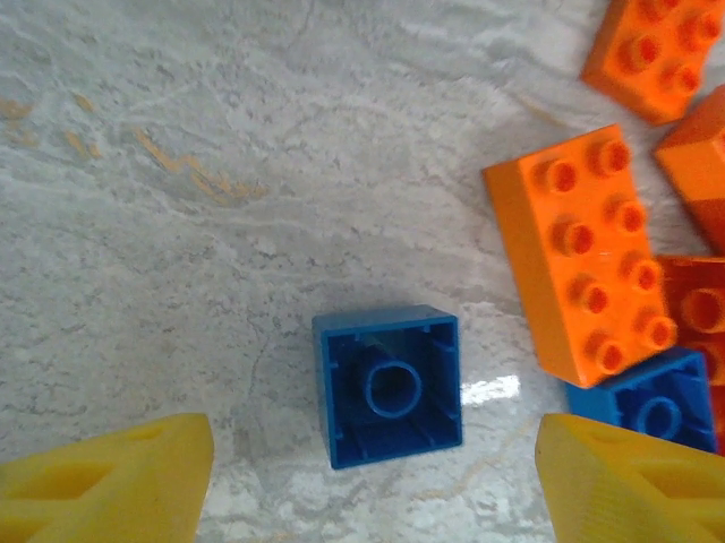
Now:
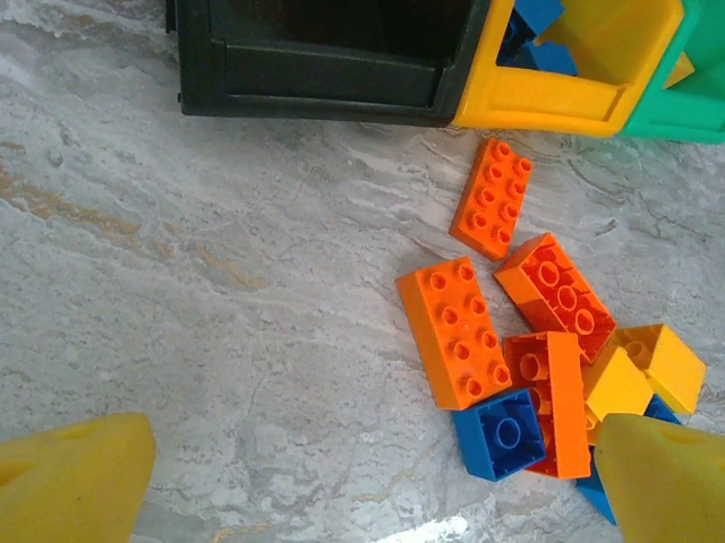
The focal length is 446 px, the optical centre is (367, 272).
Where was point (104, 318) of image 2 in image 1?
[3, 267]
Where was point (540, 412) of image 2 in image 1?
[715, 382]
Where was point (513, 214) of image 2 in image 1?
[711, 33]
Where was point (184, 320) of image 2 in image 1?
[132, 262]
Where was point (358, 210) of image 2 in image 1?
[418, 47]
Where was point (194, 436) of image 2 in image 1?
hidden
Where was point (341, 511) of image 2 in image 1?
[394, 514]
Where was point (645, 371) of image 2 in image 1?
out of view
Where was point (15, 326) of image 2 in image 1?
out of view
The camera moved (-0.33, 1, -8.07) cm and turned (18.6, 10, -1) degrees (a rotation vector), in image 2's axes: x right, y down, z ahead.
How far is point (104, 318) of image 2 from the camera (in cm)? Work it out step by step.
Match in image 1: (3, 267)
Lens distortion: small
With the camera's turn undone = (3, 267) rotated by (-18.6, -10, 1) degrees = (-178, 422)
Shift in x = -178 − 104 = -282 px
Pixels from centre = -178 − 367 = -545 px
Depth = (focal length × move right − pixels from centre × move ahead) ÷ shift = (446 × (-0.33) − (-545) × (-8.07)) ÷ (-282) = (-147.18 − 4398.15) ÷ (-282) = -4545.33 ÷ (-282) = 16.1 cm
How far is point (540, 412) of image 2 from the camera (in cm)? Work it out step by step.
Match in image 1: (715, 382)
Lens distortion: small
With the camera's turn undone = (715, 382) rotated by (-18.6, -10, 1) degrees = (638, 537)
Shift in y = 537 − 412 = 125 px
Pixels from centre = 537 − 272 = 265 px
Depth = (focal length × move down − pixels from centre × move ahead) ÷ shift = (446 × 1 − 265 × (-8.07)) ÷ 125 = (446 − (-2138.55)) ÷ 125 = 2584.55 ÷ 125 = 20.7 cm
